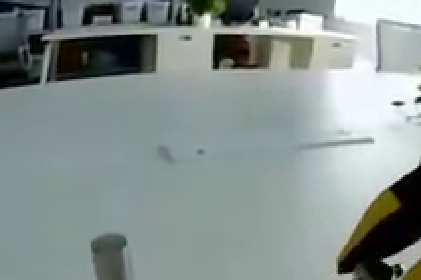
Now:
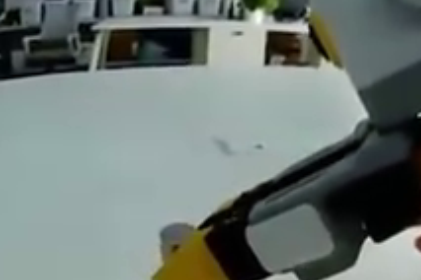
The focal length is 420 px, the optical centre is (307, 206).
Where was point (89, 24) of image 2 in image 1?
[39, 36]
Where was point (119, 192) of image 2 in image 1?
[64, 205]
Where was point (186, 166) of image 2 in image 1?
[129, 176]
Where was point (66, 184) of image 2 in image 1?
[13, 200]
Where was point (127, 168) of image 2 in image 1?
[72, 181]
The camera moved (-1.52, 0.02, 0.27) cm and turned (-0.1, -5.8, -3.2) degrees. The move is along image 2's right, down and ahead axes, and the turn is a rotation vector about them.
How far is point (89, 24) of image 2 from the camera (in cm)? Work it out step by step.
Match in image 1: (39, 36)
Lens distortion: too large to triangulate
Depth by eye: about 378.5 cm
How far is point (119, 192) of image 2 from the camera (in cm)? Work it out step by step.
Match in image 1: (64, 205)
Lens distortion: too large to triangulate
Depth by eye: about 35.7 cm
